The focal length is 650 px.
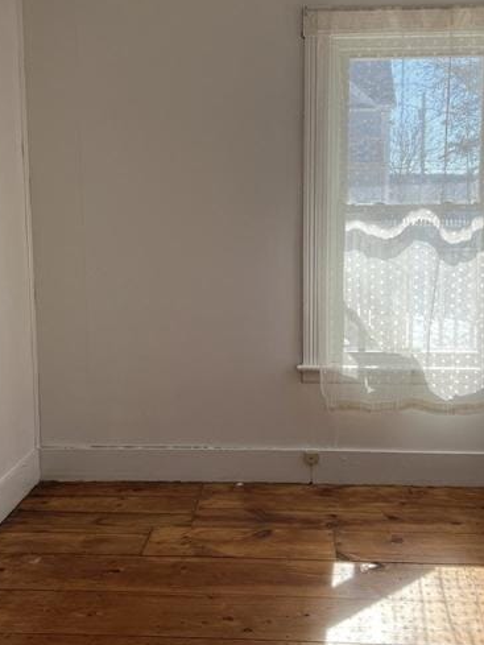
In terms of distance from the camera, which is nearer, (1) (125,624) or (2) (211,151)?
(1) (125,624)

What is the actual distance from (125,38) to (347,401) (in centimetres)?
204

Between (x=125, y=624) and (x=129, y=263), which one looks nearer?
(x=125, y=624)

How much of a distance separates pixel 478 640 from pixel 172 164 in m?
2.34

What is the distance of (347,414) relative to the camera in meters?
3.24

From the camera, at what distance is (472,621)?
7.14ft

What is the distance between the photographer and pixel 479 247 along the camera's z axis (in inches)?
119

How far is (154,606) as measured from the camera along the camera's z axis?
7.51 ft

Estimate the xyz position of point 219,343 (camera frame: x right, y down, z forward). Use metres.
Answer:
(-0.11, 0.10, 3.25)

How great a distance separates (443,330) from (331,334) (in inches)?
20.9

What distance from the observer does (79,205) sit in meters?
3.20

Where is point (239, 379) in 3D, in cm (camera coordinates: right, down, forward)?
(-1, 28, 326)

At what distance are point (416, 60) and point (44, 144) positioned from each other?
71.3 inches

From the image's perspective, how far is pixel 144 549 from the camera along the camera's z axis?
8.76ft

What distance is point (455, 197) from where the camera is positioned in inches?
118

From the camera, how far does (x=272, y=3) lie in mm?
3008

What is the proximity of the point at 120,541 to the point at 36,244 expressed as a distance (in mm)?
1485

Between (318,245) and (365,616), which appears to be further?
(318,245)

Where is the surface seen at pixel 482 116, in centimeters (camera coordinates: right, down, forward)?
(110, -94, 293)

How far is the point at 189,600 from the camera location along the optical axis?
231cm

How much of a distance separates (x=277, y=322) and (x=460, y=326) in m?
0.88
